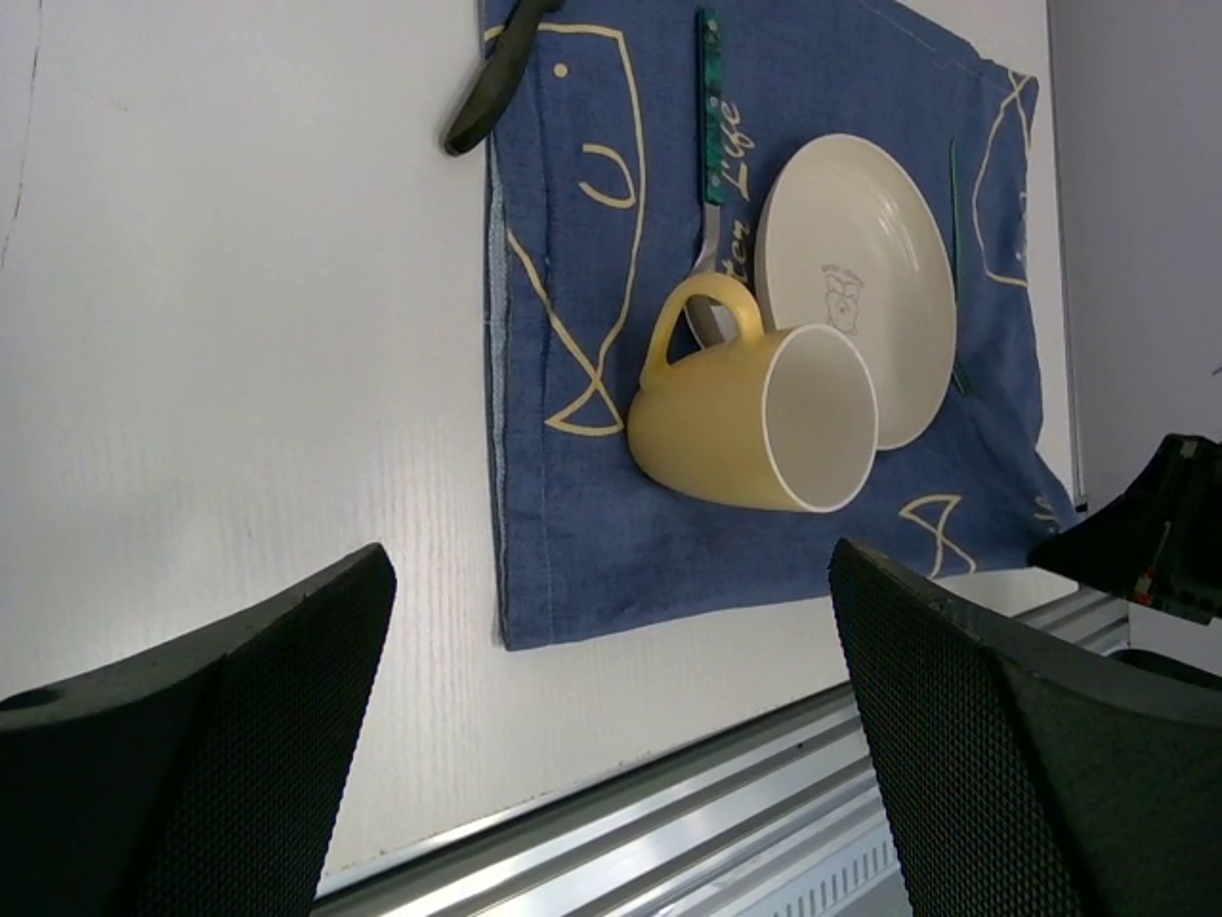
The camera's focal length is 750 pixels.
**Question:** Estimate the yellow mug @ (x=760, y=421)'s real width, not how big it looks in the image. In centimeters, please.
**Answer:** about 11.5 cm

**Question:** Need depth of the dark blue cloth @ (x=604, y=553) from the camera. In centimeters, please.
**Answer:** about 36.0 cm

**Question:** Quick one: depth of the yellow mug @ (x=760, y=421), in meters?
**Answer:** about 0.302 m

